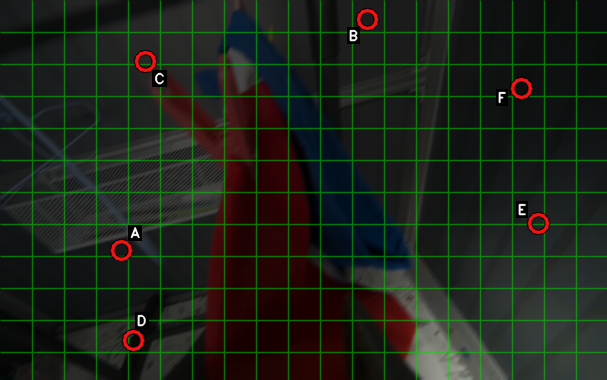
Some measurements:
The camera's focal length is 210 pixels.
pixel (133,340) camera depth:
22.1 in
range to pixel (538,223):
11.8 in
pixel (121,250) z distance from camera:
23.0 in
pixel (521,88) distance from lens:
11.2 in
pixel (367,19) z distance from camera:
15.0 in
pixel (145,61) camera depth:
14.4 in
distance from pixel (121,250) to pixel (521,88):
34.8 in
